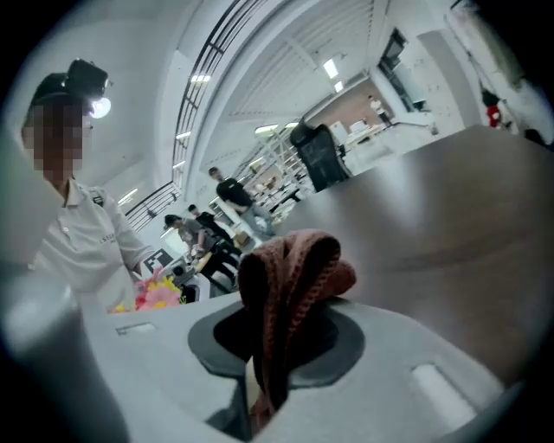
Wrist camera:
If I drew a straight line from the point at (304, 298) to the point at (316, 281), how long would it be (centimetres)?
1.4
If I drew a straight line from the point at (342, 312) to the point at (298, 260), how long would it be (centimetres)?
4.9
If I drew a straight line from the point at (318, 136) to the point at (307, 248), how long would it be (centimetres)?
98.6
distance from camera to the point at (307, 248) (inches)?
3.0
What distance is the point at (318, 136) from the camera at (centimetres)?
79.5
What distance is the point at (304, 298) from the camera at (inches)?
2.9
